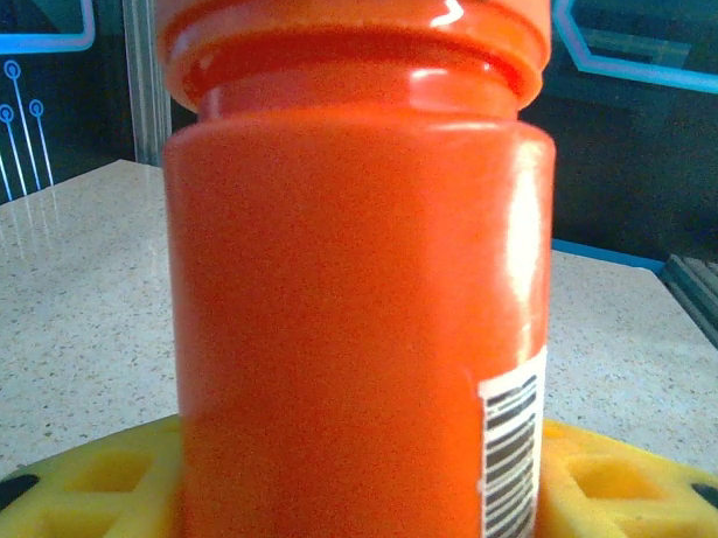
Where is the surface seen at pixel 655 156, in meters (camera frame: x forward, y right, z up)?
(0.544, 0.356, 0.135)

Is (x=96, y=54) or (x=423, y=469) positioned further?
(x=96, y=54)

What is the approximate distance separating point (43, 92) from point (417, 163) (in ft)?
1.90

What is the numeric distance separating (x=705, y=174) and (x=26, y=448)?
27.37 inches

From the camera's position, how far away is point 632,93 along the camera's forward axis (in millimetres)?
521

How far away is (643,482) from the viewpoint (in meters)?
0.06

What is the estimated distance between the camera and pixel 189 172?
0.05 m

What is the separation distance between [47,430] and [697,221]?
2.266 feet

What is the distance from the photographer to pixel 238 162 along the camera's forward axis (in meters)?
0.05

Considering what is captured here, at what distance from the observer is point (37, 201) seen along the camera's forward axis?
0.47 meters

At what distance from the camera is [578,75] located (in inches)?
20.59

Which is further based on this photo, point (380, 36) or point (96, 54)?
point (96, 54)

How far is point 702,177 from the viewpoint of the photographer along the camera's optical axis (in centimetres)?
54.5

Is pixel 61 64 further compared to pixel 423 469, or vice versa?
pixel 61 64

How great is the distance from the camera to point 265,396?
0.172ft

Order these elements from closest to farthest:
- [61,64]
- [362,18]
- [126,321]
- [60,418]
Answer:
[362,18] < [60,418] < [126,321] < [61,64]

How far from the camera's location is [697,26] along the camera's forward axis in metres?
0.48

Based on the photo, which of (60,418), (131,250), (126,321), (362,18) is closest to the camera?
(362,18)

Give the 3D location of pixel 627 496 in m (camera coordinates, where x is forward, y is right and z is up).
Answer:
(0.066, 0.039, -0.033)

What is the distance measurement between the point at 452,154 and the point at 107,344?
1.046ft

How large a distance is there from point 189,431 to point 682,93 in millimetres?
635

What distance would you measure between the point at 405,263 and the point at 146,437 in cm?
5.4

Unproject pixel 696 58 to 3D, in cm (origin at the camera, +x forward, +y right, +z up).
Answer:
(49.6, 36.9, 23.0)
